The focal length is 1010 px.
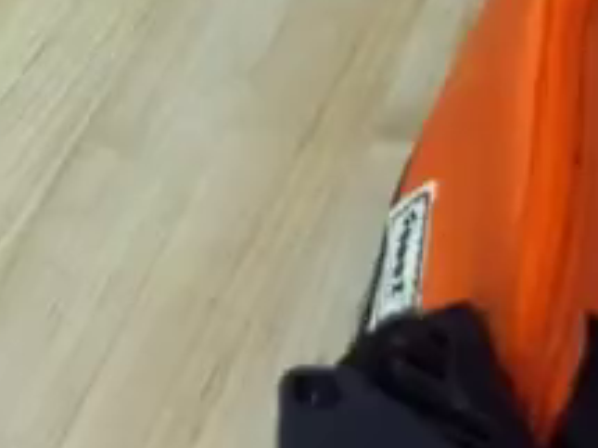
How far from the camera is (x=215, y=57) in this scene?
349 mm

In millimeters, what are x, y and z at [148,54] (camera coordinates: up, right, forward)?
(59, -53, 353)

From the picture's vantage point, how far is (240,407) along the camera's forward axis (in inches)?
10.69

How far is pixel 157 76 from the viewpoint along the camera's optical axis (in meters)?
0.347

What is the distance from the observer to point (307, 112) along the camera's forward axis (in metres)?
0.331

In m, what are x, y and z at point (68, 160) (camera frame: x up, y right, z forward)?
(0.021, -0.075, 0.328)

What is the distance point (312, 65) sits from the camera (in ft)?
1.127

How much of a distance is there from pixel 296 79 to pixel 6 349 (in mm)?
130

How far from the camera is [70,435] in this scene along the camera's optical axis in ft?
0.888

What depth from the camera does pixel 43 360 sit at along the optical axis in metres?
0.285

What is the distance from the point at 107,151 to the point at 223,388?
97mm

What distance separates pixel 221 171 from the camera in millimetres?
320

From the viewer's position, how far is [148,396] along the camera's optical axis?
0.906 ft

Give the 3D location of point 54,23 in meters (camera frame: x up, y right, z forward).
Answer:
(0.073, -0.089, 0.367)

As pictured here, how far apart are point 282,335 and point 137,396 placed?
4.4 cm
